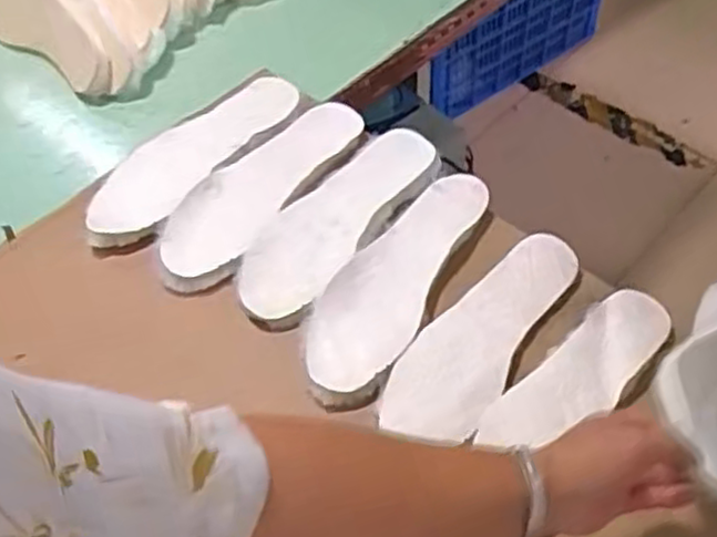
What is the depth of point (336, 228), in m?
0.77
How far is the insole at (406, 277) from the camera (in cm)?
73.6
